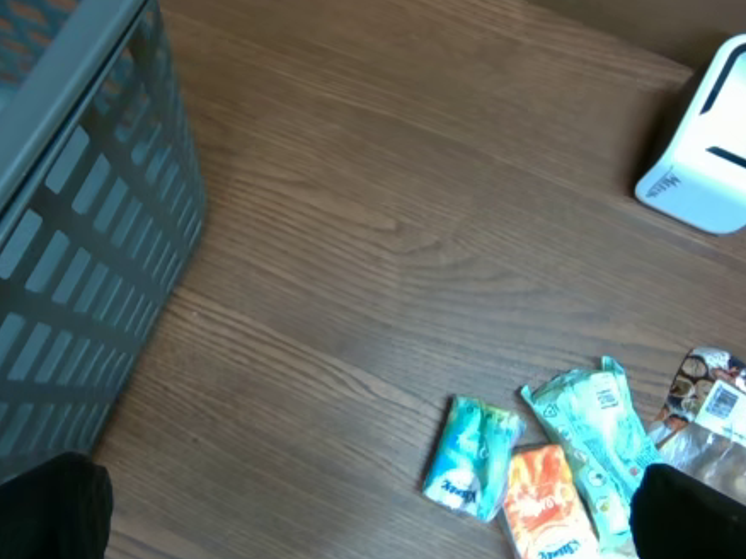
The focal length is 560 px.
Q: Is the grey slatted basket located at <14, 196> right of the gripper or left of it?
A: left
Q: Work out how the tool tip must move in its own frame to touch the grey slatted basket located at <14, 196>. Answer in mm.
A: left by 103 mm; up by 27 mm; forward by 87 mm
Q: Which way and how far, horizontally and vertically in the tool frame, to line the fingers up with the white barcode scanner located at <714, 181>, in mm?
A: right by 261 mm; down by 33 mm
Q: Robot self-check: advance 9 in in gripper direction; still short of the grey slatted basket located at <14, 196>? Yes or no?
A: no
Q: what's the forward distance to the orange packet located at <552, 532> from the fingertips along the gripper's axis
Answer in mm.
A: 193 mm
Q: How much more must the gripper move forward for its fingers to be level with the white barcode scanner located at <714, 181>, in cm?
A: 33.7 cm
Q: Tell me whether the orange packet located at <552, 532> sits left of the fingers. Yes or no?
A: no
